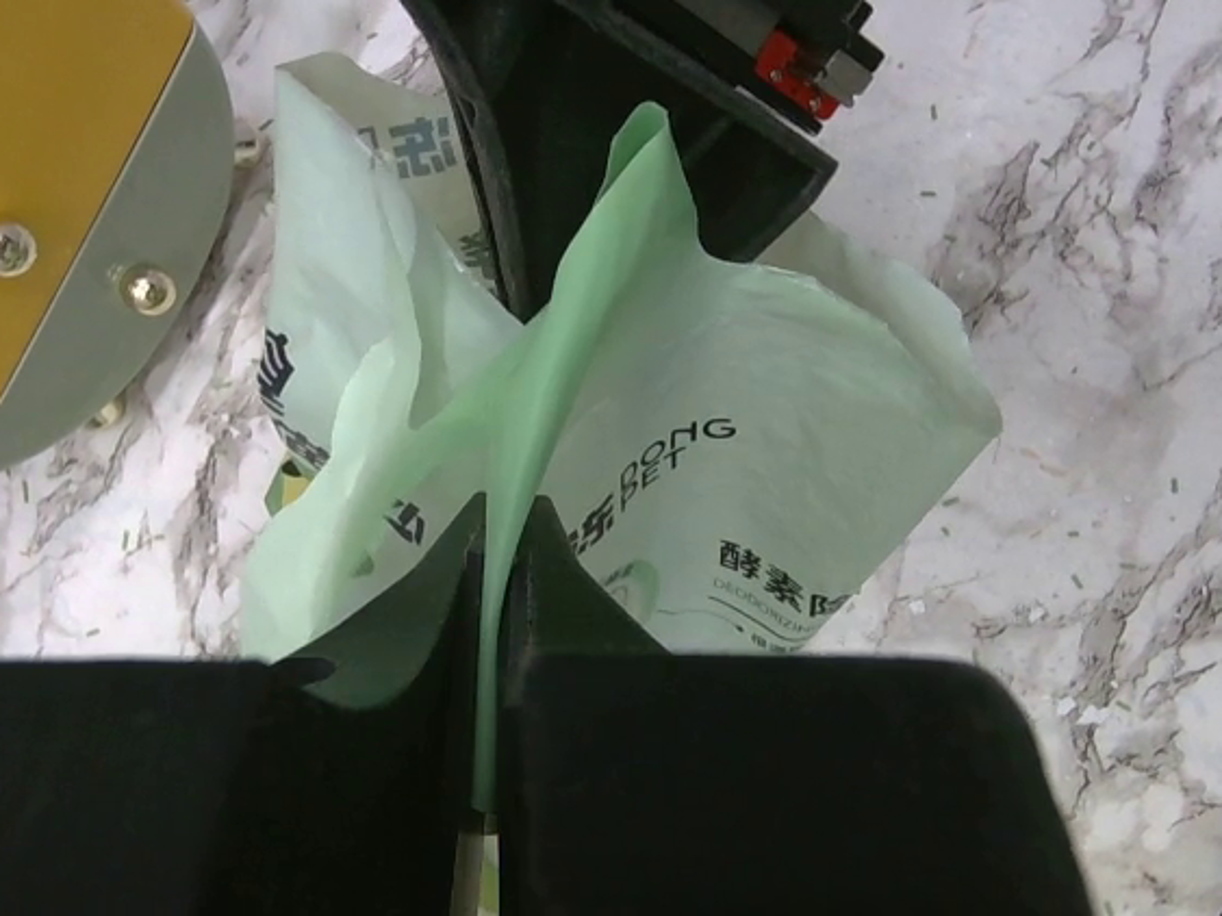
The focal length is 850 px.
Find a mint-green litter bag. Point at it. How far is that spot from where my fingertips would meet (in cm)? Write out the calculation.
Where the fingertips would meet: pixel (507, 512), depth ~ 14.9 cm
Mint-green litter bag: pixel (736, 433), depth ~ 18.5 cm
Forward = object depth - fingertip depth = 18.5 - 14.9 = 3.6 cm
Right of the fingertips ~ 4.8 cm
Down from the fingertips ~ -1.3 cm
Straight-line distance = sqrt(forward**2 + right**2 + down**2) = sqrt(3.6**2 + 4.8**2 + (-1.3)**2) = 6.1 cm
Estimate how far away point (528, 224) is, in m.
0.156
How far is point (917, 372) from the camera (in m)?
0.171
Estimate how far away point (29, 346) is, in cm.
34.4
